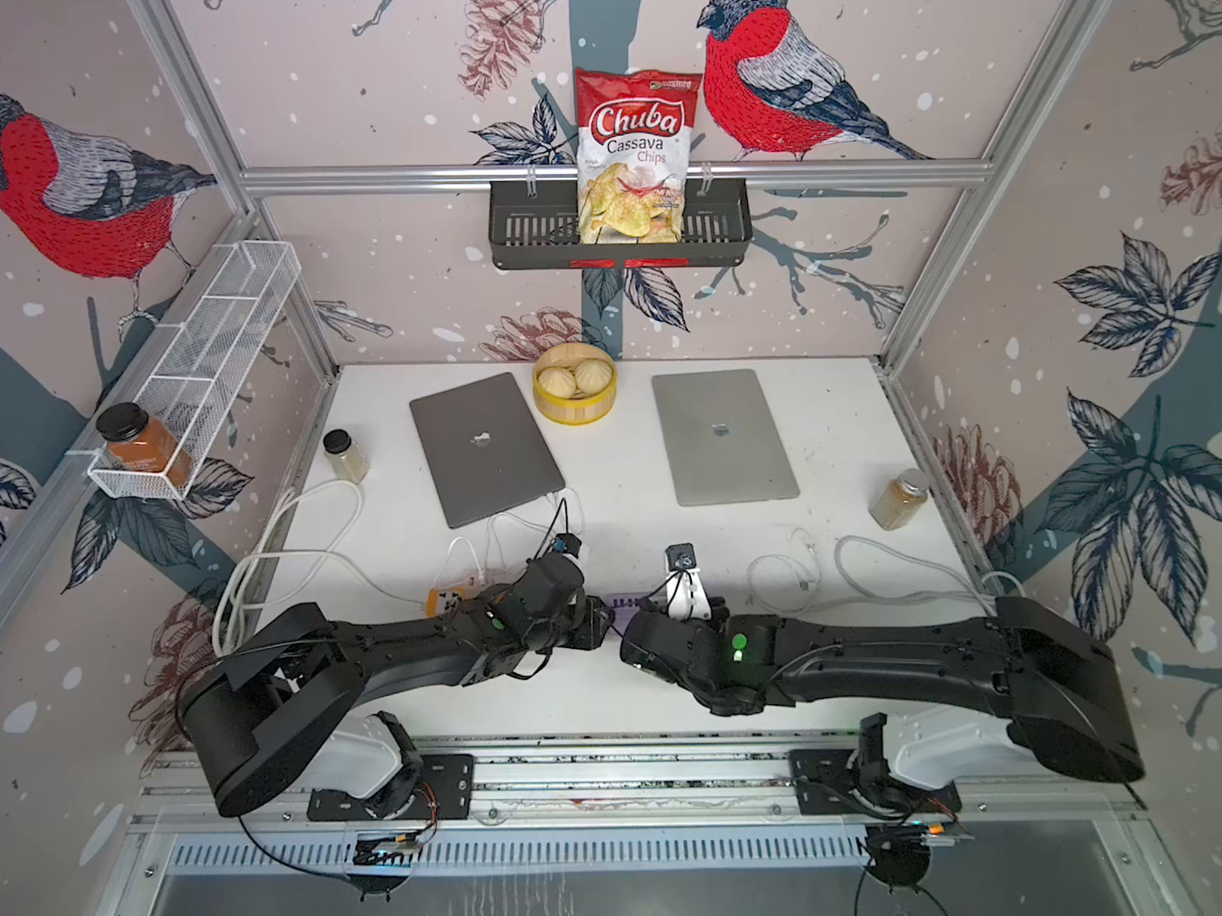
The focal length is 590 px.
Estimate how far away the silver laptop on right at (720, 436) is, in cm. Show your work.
Edges: (666, 447), (775, 425)
Real size ≈ 21.6 cm
Size in pixels = √((775 - 666)² + (447 - 425)²) = 111 px
Distance = focal length · real size / size in pixels = 590 · 21.6 / 111 = 114.8 cm
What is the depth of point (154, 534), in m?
0.787
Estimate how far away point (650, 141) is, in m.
0.859
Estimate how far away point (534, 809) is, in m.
0.733
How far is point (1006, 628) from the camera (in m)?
0.456
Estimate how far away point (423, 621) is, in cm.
58.3
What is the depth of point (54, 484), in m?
0.617
